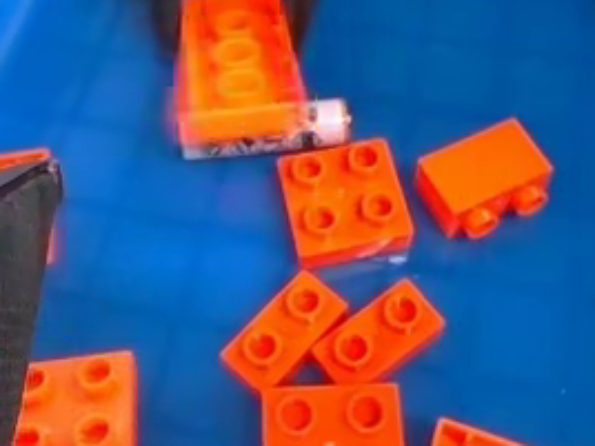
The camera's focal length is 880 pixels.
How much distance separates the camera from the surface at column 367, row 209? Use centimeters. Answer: 22.1
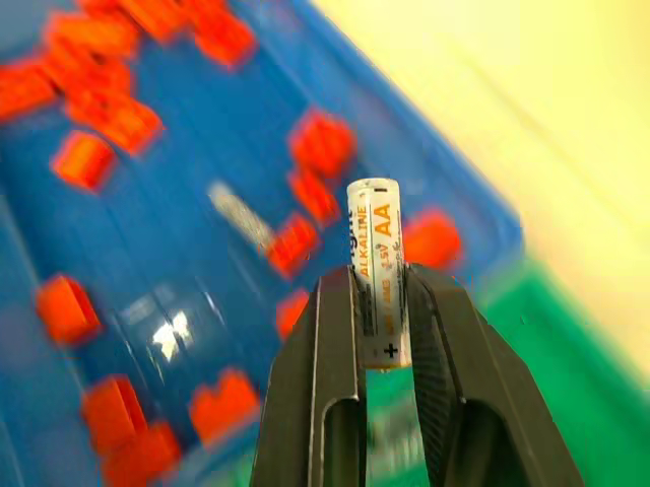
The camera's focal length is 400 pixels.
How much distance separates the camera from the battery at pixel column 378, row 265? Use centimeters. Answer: 9.7
